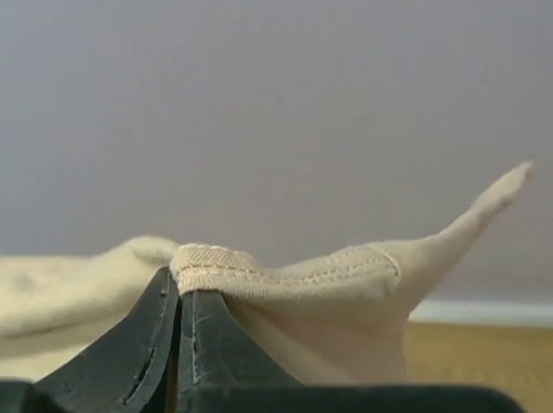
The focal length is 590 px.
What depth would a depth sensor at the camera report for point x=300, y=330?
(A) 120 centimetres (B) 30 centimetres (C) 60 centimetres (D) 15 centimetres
(D)

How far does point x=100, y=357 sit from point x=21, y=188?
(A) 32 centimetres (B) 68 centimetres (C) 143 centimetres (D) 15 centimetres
(B)

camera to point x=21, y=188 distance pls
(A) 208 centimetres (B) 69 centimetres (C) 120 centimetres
(B)

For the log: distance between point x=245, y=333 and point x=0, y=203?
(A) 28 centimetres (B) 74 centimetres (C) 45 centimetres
(B)

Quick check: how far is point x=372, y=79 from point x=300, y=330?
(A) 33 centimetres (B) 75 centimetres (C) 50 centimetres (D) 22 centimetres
(A)

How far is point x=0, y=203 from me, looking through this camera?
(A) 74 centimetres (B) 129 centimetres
(A)

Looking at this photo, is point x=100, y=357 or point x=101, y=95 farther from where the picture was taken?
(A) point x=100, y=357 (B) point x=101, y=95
(B)

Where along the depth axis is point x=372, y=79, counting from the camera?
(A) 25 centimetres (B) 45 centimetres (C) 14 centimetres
(B)

